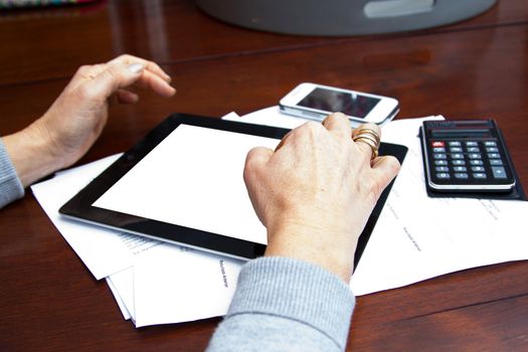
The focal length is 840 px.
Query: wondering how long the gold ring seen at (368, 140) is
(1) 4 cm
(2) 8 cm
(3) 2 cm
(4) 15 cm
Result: (3)
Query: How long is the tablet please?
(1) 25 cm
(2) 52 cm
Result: (1)
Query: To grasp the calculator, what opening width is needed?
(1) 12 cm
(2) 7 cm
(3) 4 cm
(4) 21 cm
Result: (2)
